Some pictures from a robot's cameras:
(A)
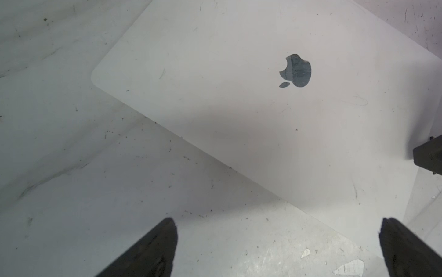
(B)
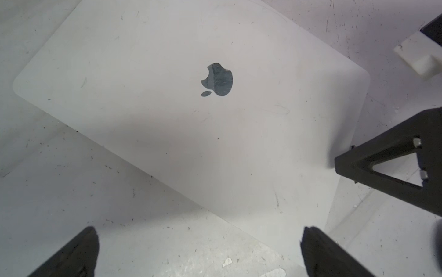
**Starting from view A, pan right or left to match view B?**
Right

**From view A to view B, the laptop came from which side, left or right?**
Right

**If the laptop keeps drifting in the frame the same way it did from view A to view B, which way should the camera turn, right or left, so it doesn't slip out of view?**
Left

